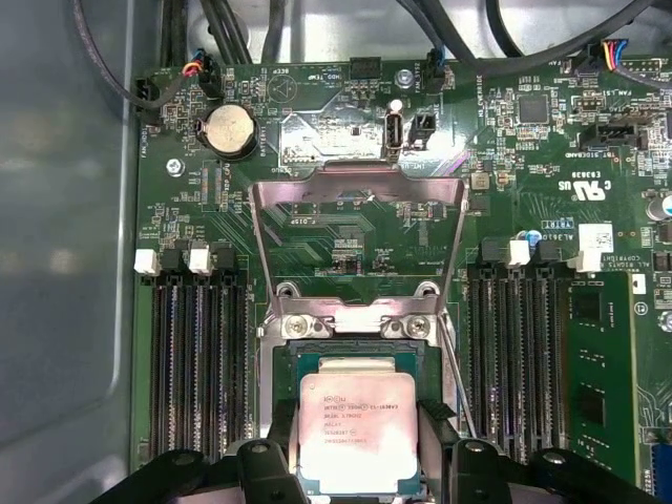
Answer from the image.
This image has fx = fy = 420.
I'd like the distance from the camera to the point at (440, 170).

6.6 in

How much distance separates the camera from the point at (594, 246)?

6.4 in

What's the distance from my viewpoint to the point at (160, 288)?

6.5 in

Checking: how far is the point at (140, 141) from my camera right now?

6.8 in

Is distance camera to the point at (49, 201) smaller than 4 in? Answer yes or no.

no

